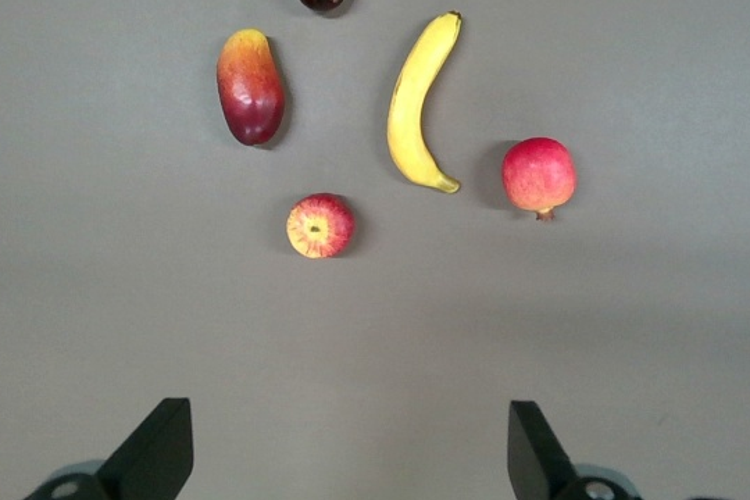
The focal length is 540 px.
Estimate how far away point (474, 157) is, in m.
0.609
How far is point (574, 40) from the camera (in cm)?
58.7
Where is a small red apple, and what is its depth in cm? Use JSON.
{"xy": [321, 220], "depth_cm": 56.2}
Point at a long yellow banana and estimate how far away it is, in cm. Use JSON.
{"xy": [432, 46], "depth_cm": 56.2}
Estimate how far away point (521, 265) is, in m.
0.623
